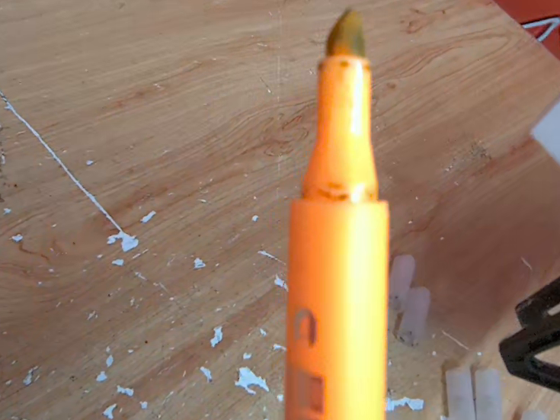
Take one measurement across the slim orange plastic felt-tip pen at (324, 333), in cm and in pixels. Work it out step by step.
Real size: about 1.5 cm
Edges: (288, 333), (385, 335)
Size in pixels = sqrt((385 - 288)^2 + (335 - 333)^2) = 97 px
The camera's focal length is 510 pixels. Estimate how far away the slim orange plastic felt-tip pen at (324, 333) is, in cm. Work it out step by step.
Depth = focal length * real size / size in pixels = 510 * 1.5 / 97 = 7.9 cm
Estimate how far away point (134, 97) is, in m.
0.375
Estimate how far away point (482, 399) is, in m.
0.318
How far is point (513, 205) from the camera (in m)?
0.443
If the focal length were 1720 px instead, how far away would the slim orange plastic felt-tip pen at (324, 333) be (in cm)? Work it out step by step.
Depth = focal length * real size / size in pixels = 1720 * 1.5 / 97 = 26.6 cm
